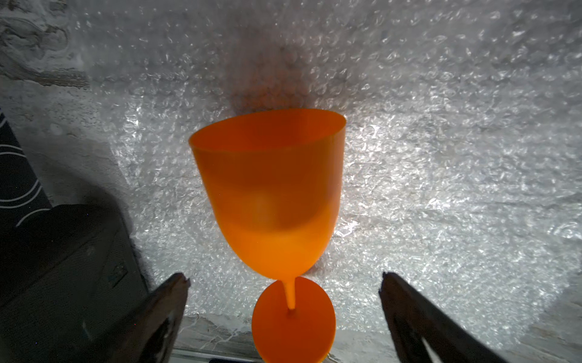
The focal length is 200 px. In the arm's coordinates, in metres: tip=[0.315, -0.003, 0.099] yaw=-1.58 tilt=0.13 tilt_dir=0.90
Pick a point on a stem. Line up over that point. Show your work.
Stem: at (289, 298)
Going straight down, the gripper lands at: (290, 256)
Offset right in the image: about -0.003 m
Offset up in the image: about -0.070 m
Image right, in the arm's axes = (cos(yaw), sin(yaw)) = (cos(-1.58), sin(-1.58)) = (-0.009, -1.000)
Image up, in the arm's axes = (-sin(yaw), cos(yaw)) = (1.000, -0.009)
Move = offset right * image right + offset up * image up = -0.003 * (-0.009, -1.000) + (-0.070) * (1.000, -0.009) = (-0.070, 0.004) m
New position = tip + move = (0.315, -0.003) + (-0.070, 0.004) = (0.245, 0.001) m
Length of the move = sqrt((-0.070)^2 + 0.004^2) = 0.070 m
Lined up to begin with (within 0.02 m)? 0.070 >= 0.02, so no
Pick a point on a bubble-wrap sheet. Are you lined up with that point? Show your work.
Bubble-wrap sheet: at (451, 81)
Going straight down, the gripper lands at: (290, 256)
Offset right in the image: about 0.100 m
Offset up in the image: about 0.085 m
Image right, in the arm's axes = (cos(yaw), sin(yaw)) = (cos(-1.58), sin(-1.58)) = (-0.009, -1.000)
Image up, in the arm's axes = (-sin(yaw), cos(yaw)) = (1.000, -0.009)
Move = offset right * image right + offset up * image up = 0.100 * (-0.009, -1.000) + 0.085 * (1.000, -0.009) = (0.084, -0.101) m
New position = tip + move = (0.315, -0.003) + (0.084, -0.101) = (0.399, -0.104) m
Length of the move = sqrt(0.084^2 + (-0.101)^2) = 0.131 m
Lined up (within 0.02 m)? 0.131 >= 0.02, so no
